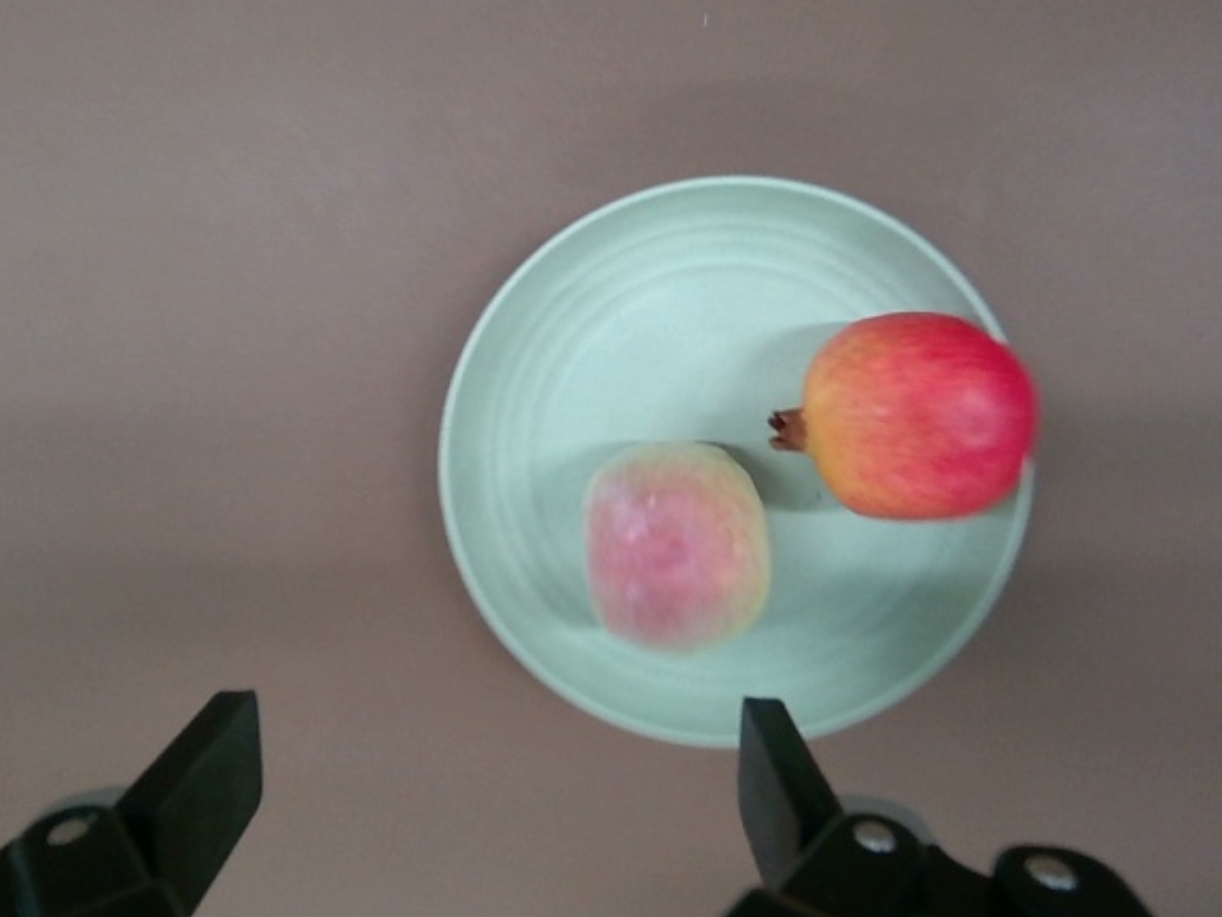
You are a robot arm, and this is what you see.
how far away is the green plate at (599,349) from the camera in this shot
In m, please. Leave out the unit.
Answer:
0.341
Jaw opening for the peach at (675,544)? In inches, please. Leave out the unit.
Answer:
2.6
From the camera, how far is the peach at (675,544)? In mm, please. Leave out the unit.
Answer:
288
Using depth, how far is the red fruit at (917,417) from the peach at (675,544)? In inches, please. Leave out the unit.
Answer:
3.6
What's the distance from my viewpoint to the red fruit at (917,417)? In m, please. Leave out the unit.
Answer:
0.270
